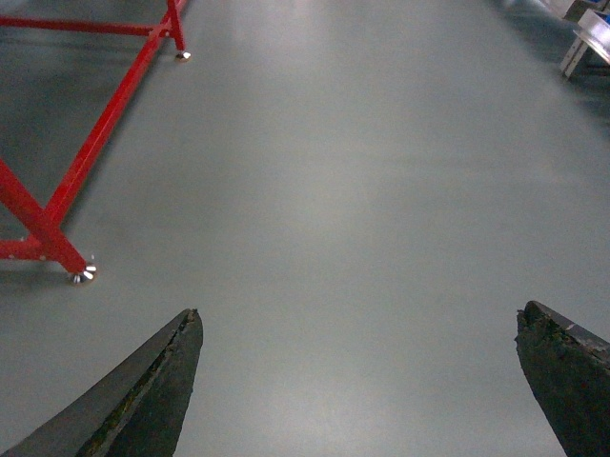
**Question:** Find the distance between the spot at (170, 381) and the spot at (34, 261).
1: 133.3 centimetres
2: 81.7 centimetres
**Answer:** 1

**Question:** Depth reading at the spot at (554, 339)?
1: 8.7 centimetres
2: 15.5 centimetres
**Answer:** 1

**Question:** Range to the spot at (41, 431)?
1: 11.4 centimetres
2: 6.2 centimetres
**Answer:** 2

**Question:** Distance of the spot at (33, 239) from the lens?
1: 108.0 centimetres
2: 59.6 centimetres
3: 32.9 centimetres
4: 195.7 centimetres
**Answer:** 1

